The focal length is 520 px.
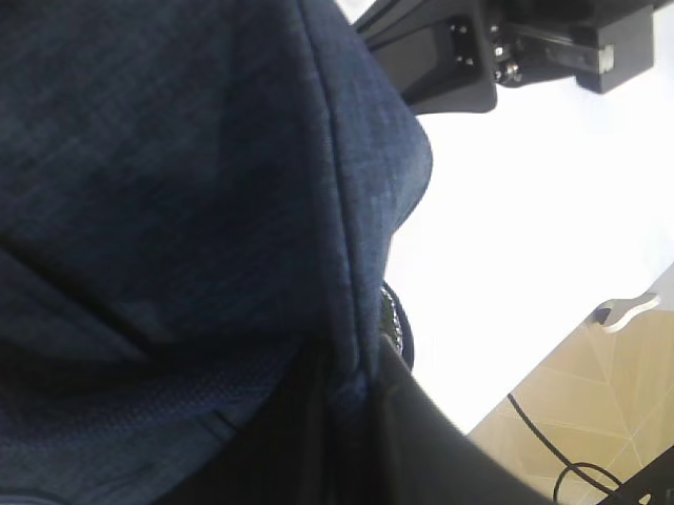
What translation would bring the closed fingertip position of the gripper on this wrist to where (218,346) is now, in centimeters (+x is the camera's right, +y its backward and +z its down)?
(-3.0, -0.2, -0.9)

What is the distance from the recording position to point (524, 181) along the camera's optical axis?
0.400m

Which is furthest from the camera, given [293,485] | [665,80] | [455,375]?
[665,80]

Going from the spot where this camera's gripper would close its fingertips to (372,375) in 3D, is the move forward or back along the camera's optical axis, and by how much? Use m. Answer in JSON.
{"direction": "back", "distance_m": 0.024}

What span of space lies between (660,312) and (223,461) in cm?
211.9

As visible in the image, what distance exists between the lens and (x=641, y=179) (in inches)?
18.36

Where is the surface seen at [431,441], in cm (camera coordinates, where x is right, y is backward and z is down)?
(1.4, -7.6, 3.0)

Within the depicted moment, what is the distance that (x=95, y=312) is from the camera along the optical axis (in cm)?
11.8

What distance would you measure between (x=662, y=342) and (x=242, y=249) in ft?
6.882

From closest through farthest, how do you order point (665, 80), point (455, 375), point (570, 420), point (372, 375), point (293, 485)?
point (293, 485)
point (372, 375)
point (455, 375)
point (665, 80)
point (570, 420)

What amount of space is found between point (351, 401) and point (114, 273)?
0.208 ft

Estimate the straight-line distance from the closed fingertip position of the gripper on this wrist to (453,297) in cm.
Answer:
25.7

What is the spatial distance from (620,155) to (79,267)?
18.11 inches

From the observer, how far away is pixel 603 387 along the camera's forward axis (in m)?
1.685

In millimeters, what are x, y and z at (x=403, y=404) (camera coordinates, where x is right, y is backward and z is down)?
(11, -86, 28)

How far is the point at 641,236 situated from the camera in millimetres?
465

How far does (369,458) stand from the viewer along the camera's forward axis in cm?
8.3

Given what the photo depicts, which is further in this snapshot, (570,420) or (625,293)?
(570,420)

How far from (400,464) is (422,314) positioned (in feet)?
0.945

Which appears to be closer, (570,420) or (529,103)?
(529,103)

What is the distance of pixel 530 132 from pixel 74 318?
368mm

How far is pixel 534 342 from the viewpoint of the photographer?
399mm

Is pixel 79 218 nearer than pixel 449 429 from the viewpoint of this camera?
No

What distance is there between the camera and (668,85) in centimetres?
48.9

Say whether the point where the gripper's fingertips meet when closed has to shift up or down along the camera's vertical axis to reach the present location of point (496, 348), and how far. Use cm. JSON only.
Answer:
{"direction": "down", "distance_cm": 4.8}

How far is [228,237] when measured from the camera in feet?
0.384

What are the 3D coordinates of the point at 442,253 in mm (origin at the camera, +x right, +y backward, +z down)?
(74, -362, 12)
